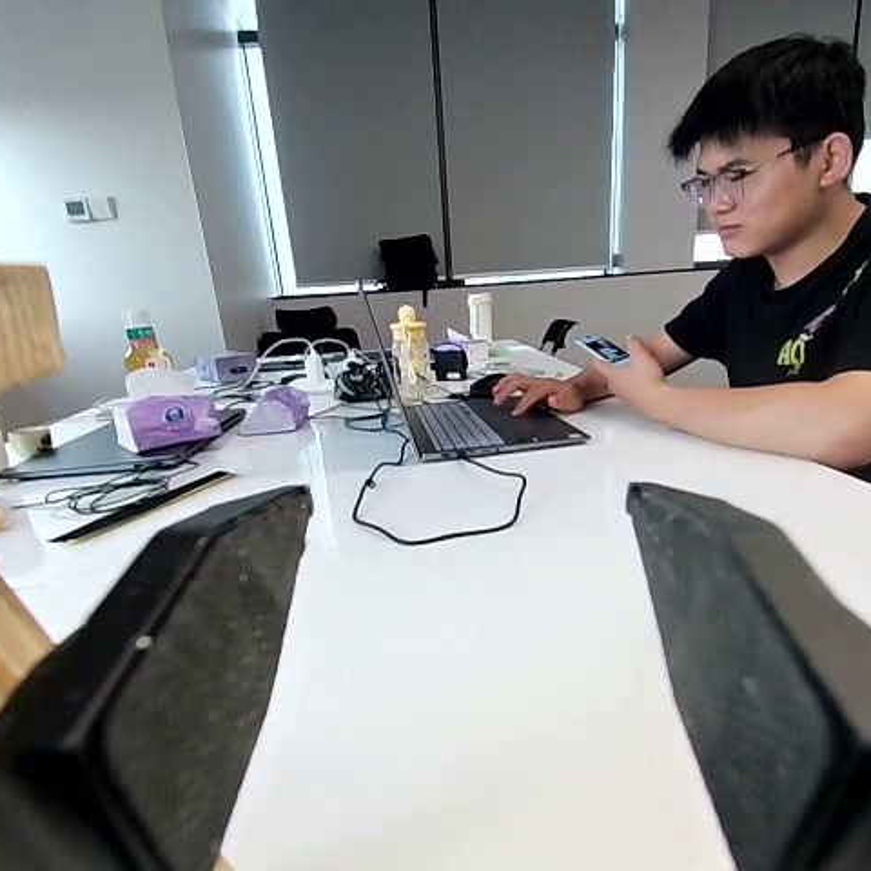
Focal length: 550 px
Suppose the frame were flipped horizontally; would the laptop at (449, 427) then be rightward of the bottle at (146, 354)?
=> no
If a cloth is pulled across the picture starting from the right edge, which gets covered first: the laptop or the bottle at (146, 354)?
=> the laptop
